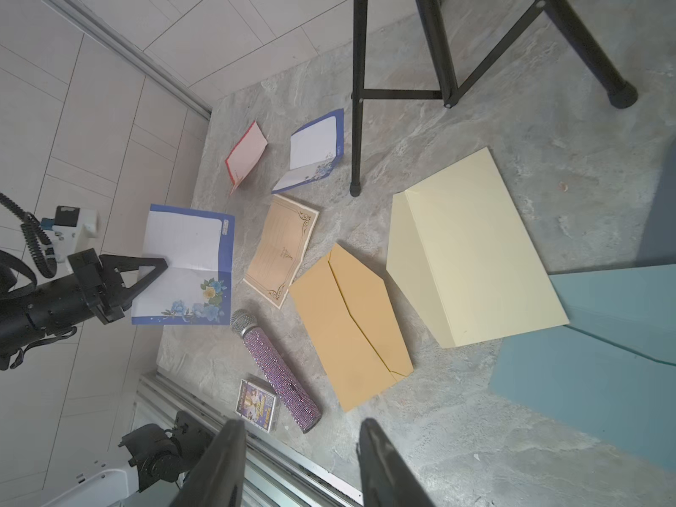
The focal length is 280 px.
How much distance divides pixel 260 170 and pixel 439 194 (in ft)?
1.304

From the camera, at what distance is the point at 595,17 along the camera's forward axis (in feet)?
1.312

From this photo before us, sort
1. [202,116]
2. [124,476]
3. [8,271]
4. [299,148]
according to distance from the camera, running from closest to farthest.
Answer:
[8,271] < [124,476] < [299,148] < [202,116]

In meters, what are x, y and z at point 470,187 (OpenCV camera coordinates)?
(0.174, -0.081, 0.419)

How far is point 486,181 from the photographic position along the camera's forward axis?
41.2 centimetres

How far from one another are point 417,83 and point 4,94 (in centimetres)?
76.9

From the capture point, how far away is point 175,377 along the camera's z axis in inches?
24.98

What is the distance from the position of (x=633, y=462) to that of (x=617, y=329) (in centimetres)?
11.1

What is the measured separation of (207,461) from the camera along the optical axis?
67 millimetres

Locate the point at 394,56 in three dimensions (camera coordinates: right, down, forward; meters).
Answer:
(0.093, -0.319, 0.532)

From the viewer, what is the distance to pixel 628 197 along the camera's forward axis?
0.343 meters

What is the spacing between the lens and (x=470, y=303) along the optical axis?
0.385m

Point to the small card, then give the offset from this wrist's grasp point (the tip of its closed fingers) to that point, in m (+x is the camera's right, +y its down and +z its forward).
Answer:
(257, 402), offset (-0.135, 0.194, 0.392)

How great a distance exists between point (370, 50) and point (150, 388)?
0.874m

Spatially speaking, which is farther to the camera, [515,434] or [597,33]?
[597,33]

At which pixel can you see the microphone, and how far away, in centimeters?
(279, 373), 45.7 centimeters

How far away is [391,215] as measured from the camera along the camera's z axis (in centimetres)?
46.5

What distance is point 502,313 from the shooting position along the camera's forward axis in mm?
367

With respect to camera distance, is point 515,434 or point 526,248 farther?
point 526,248
